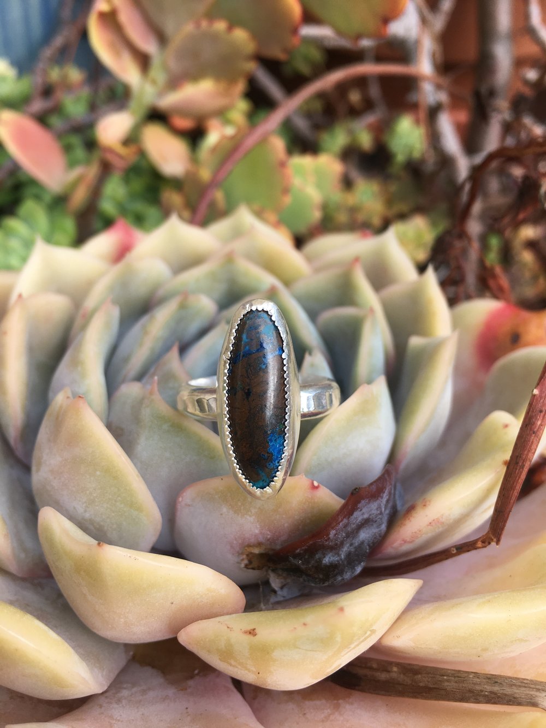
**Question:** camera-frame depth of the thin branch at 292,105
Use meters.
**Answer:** Depth: 0.203m.

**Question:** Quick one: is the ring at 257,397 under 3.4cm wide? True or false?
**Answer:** True.

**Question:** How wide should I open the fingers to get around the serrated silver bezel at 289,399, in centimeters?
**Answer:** Probably around 1.1cm.

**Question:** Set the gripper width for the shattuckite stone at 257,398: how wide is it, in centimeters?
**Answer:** About 0.8cm, judging by the image.

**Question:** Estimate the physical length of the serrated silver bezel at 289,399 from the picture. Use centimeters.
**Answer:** I'd put the serrated silver bezel at 289,399 at 2.7cm.

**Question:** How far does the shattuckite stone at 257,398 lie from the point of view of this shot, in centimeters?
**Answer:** Looks like 13.5cm.

